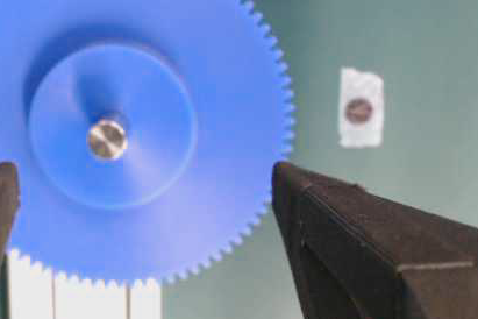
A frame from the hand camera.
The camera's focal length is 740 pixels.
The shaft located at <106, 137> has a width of 13 mm.
